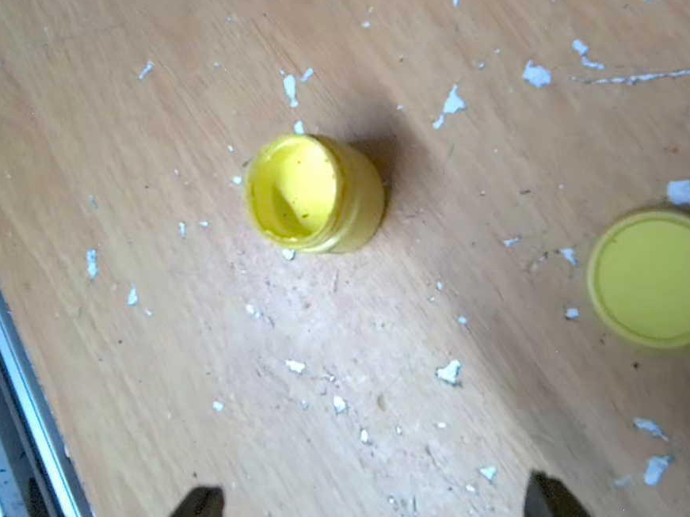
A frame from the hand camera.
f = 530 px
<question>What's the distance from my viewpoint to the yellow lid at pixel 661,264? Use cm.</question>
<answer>13.3 centimetres</answer>
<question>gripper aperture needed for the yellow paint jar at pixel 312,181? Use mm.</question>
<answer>41 millimetres</answer>
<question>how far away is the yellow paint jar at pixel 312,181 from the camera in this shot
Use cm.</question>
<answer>15.5 centimetres</answer>
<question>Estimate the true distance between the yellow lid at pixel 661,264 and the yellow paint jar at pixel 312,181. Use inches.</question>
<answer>3.7 inches</answer>
